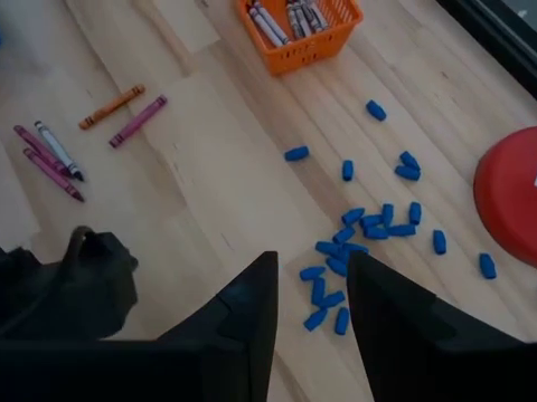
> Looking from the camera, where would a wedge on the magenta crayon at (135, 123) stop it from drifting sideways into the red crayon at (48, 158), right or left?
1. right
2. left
2.
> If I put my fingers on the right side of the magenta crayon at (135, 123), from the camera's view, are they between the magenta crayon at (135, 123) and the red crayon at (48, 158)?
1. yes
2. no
2.
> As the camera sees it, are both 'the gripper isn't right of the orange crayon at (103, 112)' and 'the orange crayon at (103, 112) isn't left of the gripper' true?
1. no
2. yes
1.
